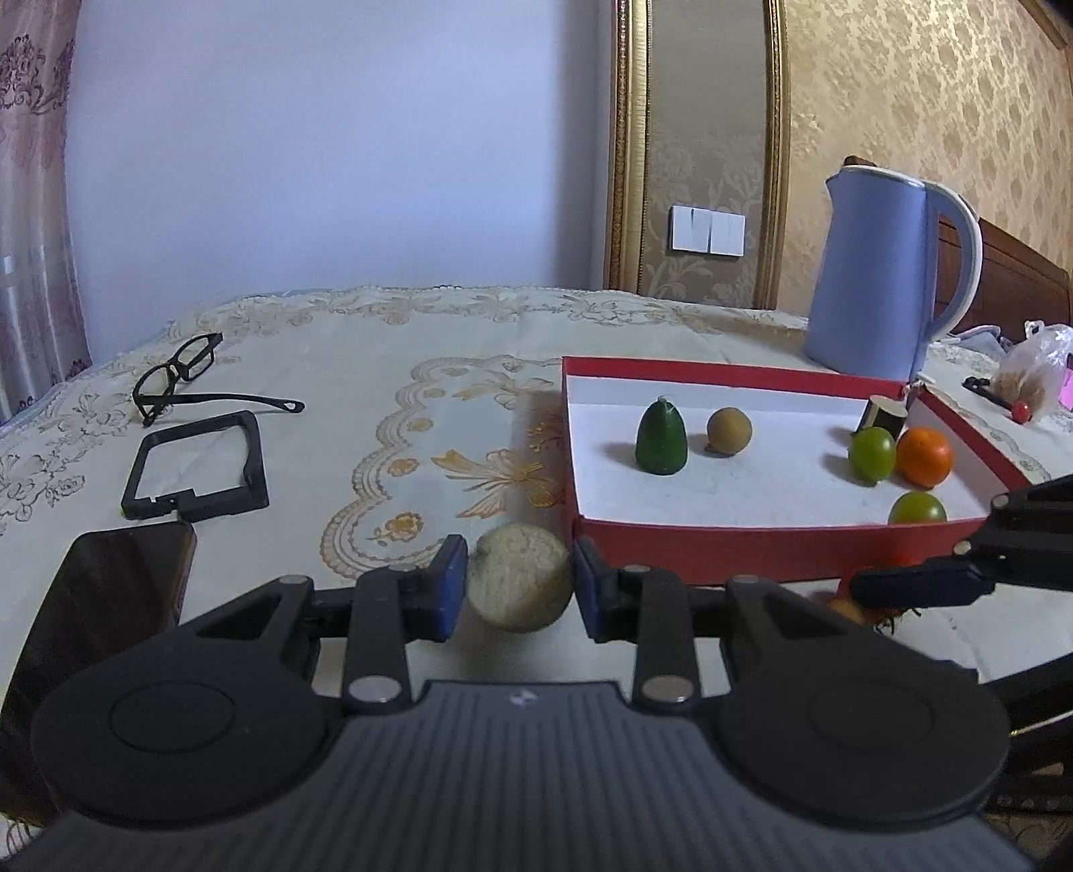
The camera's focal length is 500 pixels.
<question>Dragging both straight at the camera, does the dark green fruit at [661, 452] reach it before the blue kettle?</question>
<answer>Yes</answer>
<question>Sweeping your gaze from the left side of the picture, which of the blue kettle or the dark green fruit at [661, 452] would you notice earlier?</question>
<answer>The dark green fruit</answer>
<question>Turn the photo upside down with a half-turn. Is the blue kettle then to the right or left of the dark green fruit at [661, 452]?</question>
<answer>Left</answer>
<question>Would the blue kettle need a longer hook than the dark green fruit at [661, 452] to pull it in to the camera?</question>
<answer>Yes</answer>
